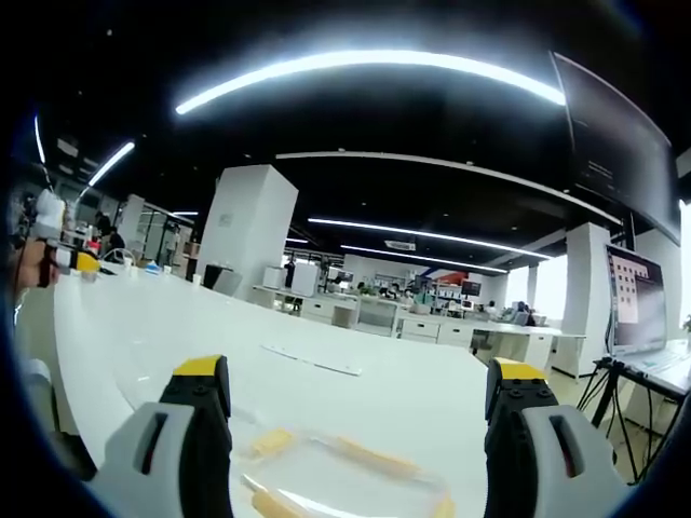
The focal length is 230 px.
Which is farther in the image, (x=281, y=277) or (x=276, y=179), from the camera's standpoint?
(x=276, y=179)

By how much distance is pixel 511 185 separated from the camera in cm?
253.5

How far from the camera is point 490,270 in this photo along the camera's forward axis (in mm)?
5118

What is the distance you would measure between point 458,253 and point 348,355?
5056mm

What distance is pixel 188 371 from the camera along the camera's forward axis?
6.9cm

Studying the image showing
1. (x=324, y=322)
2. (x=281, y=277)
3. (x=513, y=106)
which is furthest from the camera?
(x=281, y=277)

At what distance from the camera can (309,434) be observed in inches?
9.90

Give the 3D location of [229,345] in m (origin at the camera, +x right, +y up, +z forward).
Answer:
(-0.351, -0.226, 0.522)

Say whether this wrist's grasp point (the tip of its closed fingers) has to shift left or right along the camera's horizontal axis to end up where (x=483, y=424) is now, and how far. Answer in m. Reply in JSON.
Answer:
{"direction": "right", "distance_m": 0.221}

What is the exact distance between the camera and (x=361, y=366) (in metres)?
0.610

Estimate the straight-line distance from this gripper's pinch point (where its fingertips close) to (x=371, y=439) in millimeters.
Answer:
246

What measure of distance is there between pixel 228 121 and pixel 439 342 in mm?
3708

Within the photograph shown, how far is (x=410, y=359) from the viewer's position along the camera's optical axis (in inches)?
29.44

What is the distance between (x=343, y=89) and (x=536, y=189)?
2.826 m

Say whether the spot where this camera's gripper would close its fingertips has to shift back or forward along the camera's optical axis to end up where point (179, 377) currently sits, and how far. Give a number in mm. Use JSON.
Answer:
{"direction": "back", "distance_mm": 64}

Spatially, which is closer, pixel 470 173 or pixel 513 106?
pixel 513 106

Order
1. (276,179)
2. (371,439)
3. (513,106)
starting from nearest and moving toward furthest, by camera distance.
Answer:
(371,439), (513,106), (276,179)

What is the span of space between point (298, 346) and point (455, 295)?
5137mm

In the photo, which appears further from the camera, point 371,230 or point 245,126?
point 371,230

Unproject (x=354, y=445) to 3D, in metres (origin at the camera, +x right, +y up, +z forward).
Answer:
(-0.004, -0.235, 0.225)

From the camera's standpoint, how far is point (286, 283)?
3.024 m

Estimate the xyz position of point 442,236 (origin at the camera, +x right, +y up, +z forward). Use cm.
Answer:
(183.9, 57.5, 474.8)

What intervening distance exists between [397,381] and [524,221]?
14.006 ft

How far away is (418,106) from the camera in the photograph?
5.840 ft

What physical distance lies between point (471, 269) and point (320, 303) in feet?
13.837

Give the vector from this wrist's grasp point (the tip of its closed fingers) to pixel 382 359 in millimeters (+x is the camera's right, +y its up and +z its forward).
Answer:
(71, -267, 583)

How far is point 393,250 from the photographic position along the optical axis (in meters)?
5.123
